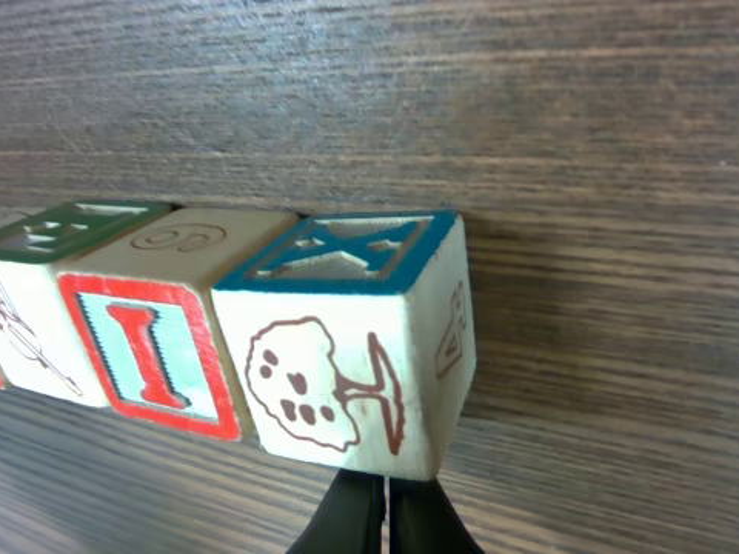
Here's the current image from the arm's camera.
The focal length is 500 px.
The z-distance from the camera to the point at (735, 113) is 2.4 inches.
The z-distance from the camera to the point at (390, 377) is 2.5 inches.
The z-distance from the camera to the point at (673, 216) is 2.7 inches.
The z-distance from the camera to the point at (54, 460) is 7.2 inches.
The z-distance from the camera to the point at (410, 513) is 2.5 inches.
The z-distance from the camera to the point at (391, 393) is 2.6 inches.
